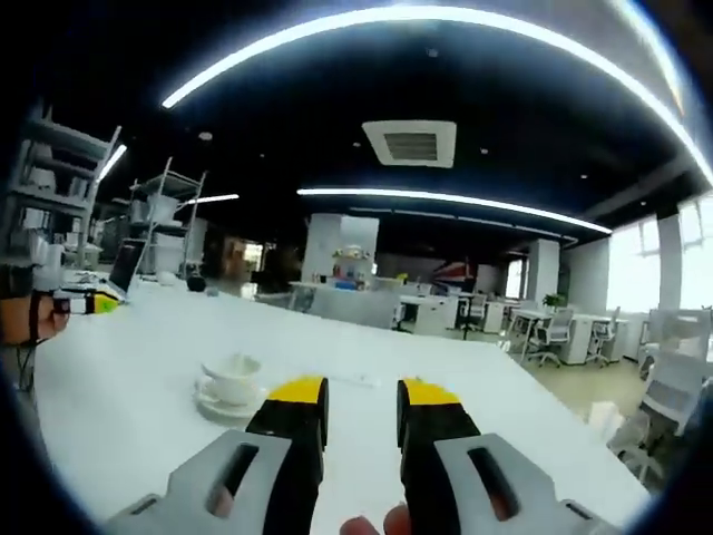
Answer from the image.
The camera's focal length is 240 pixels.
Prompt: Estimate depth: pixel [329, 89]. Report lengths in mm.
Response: 1771 millimeters

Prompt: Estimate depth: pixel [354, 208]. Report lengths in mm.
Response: 5315 millimeters

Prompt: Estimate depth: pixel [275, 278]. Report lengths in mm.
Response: 5354 millimeters

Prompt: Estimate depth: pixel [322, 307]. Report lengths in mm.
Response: 1271 millimeters

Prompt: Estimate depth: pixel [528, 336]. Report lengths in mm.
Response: 3025 millimeters

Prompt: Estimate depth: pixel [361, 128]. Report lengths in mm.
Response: 2388 millimeters

